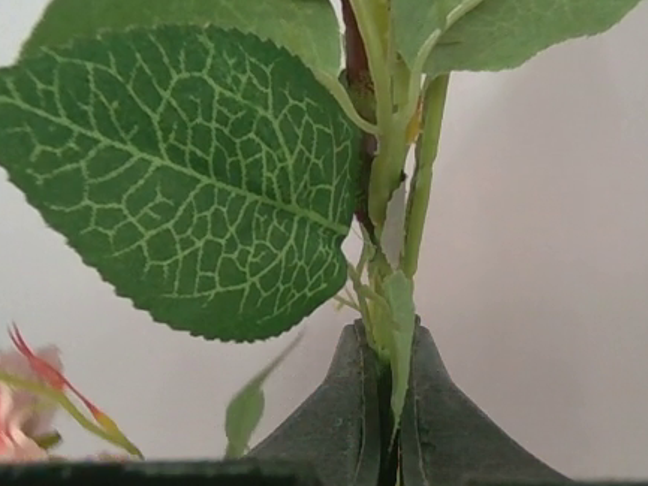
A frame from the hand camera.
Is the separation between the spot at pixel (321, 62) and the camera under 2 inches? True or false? False.
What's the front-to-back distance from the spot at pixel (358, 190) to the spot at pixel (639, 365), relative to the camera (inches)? 17.9
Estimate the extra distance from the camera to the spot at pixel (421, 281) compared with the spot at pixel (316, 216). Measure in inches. 18.4
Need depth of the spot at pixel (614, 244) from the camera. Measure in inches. 20.4
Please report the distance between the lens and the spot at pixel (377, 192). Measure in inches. 4.3
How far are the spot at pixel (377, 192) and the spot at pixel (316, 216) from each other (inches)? 0.6
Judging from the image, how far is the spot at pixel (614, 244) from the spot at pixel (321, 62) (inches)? 19.2
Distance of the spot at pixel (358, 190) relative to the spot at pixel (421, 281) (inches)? 18.3
